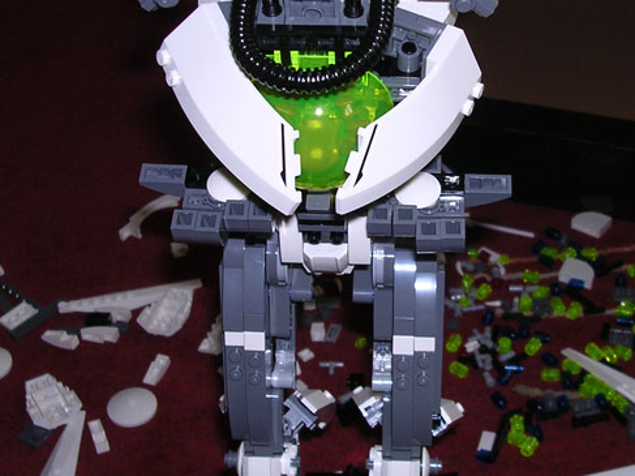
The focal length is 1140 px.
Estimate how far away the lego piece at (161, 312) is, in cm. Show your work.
Opposite edges: (141, 328), (193, 289)
True size ≈ 4.5 cm
Size in the image = √((193 - 141)² + (328 - 289)²) = 65 px
Depth = focal length × true size / size in the image = 1140 × 4.5 / 65 = 78.9 cm
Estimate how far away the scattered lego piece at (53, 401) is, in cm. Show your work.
Opposite edges: (25, 401), (81, 402)
True size ≈ 3.6 cm
Size in the image = √((81 - 25)² + (402 - 401)²) = 56 px
Depth = focal length × true size / size in the image = 1140 × 3.6 / 56 = 73.3 cm
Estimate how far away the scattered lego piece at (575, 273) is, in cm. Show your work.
Opposite edges: (557, 273), (594, 273)
True size ≈ 2.6 cm
Size in the image = 594 - 557 = 37 px
Depth = focal length × true size / size in the image = 1140 × 2.6 / 37 = 80.1 cm
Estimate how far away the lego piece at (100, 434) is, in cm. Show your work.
Opposite edges: (92, 419), (104, 453)
True size ≈ 2.3 cm
Size in the image = √((104 - 92)² + (453 - 419)²) = 36 px
Depth = focal length × true size / size in the image = 1140 × 2.3 / 36 = 72.8 cm
